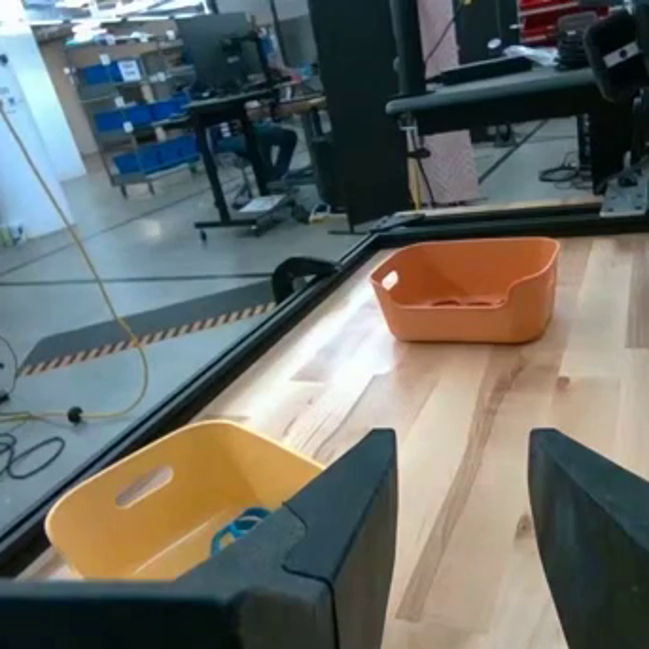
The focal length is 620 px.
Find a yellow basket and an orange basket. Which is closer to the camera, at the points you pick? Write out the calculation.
Yellow basket: pixel (135, 523), depth ≈ 33.0 cm
Orange basket: pixel (464, 292), depth ≈ 58.8 cm
Comparison: 33.0 < 58.8
Closer to the camera: yellow basket
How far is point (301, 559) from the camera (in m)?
0.062
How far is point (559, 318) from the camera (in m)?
0.528
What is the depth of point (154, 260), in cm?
455.4
